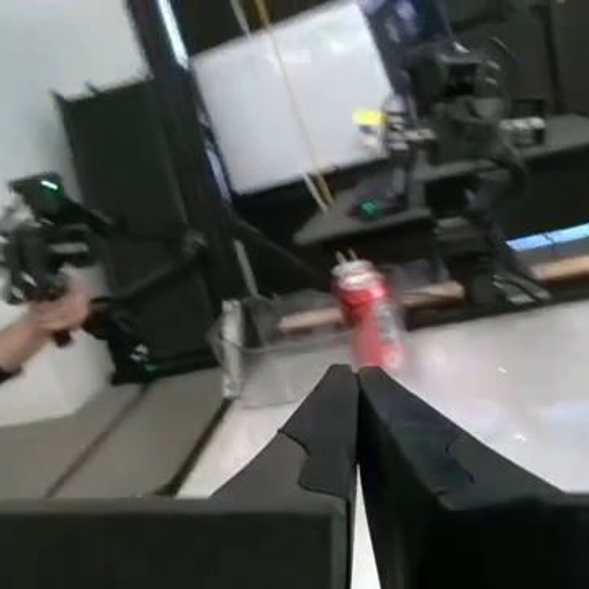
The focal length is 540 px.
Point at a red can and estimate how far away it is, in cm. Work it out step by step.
Pixel: (362, 293)
Edges: (345, 322), (394, 308)
Size in pixels = sqrt((394 - 345)^2 + (322 - 308)^2) = 51 px
Physical size ≈ 6.6 cm
Distance = focal length * physical size / size in pixels = 540 * 6.6 / 51 = 69.9 cm
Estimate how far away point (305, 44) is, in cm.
290.6
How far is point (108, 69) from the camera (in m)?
2.953
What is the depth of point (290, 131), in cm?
308.3
